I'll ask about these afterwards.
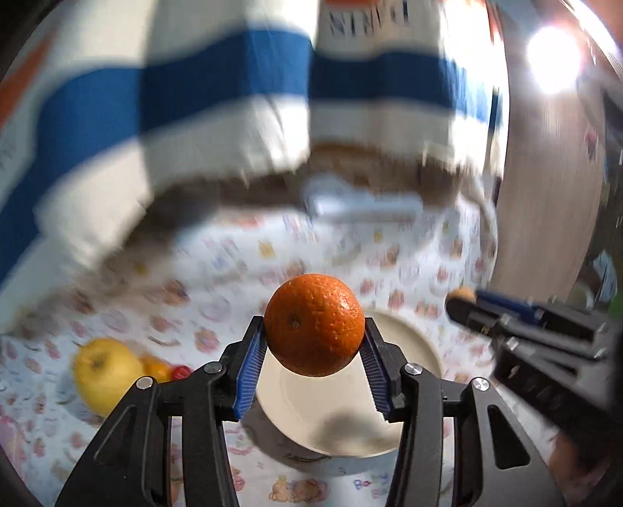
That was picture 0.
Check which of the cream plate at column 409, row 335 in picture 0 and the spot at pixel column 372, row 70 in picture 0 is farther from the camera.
The cream plate at column 409, row 335 in picture 0 is further.
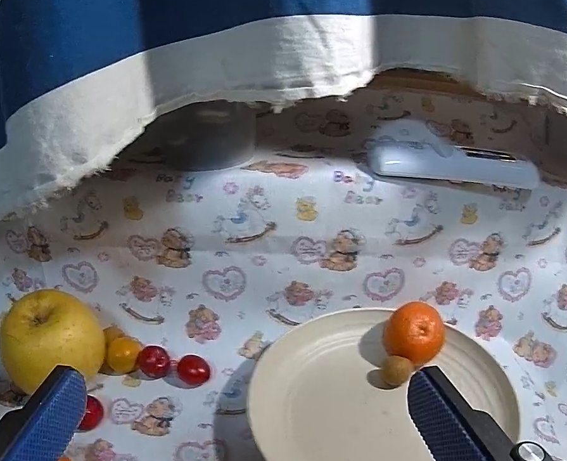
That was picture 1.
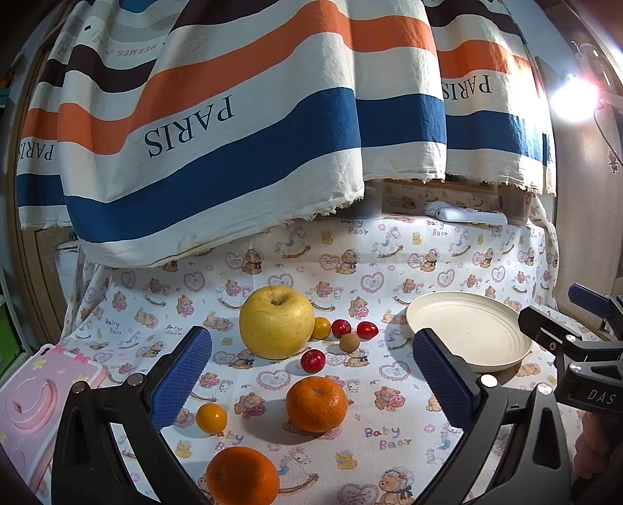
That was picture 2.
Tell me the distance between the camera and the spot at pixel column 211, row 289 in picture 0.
Approximately 23.6cm.
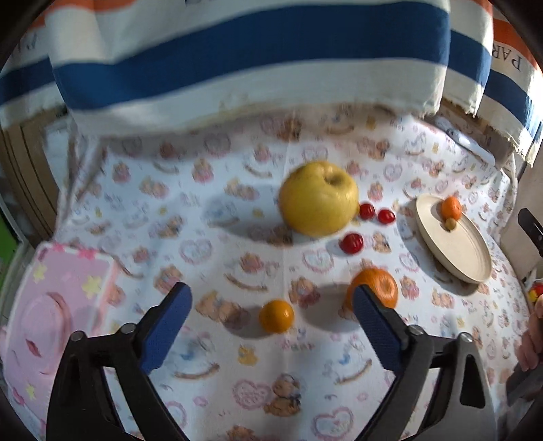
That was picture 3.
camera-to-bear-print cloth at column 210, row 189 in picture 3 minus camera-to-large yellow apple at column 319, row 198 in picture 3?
It's 8.5cm farther away.
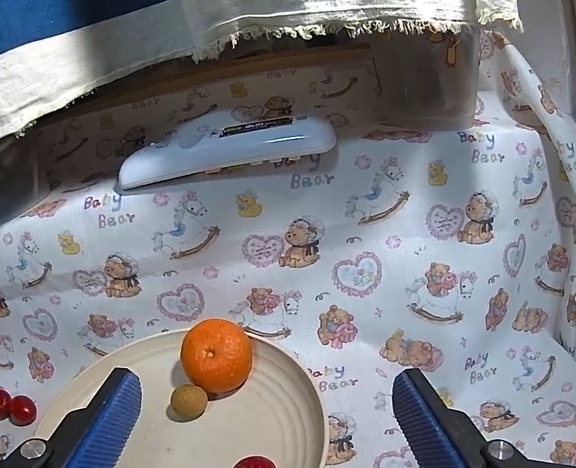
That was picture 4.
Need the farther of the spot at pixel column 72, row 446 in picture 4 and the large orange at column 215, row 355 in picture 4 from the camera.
The large orange at column 215, row 355 in picture 4 is the more distant one.
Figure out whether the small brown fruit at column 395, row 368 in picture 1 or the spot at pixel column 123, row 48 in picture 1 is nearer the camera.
That would be the spot at pixel column 123, row 48 in picture 1.
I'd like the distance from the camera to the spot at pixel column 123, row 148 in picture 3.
Somewhere near 23.4cm.
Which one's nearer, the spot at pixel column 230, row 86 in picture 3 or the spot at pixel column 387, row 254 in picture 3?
The spot at pixel column 230, row 86 in picture 3.
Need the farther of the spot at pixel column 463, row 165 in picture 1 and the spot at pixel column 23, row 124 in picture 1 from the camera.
Farther: the spot at pixel column 463, row 165 in picture 1
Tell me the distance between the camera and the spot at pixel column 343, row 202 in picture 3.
Close to 19.6cm.
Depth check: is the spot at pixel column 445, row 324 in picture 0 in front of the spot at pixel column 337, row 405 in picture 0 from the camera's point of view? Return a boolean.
false
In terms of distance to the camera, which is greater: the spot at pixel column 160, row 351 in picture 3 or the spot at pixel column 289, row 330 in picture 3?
The spot at pixel column 289, row 330 in picture 3 is further away.
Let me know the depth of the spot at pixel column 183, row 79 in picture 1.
Maybe 22.6cm.
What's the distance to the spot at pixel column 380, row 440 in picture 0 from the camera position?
Approximately 16.0cm.
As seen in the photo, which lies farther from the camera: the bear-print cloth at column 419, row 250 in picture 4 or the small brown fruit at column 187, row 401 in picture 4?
My answer is the bear-print cloth.
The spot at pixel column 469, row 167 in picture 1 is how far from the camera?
It's about 26.5cm away.
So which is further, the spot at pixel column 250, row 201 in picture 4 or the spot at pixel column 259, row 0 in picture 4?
The spot at pixel column 250, row 201 in picture 4 is further away.
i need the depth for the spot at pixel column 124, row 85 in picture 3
It's roughly 12.7cm from the lens.
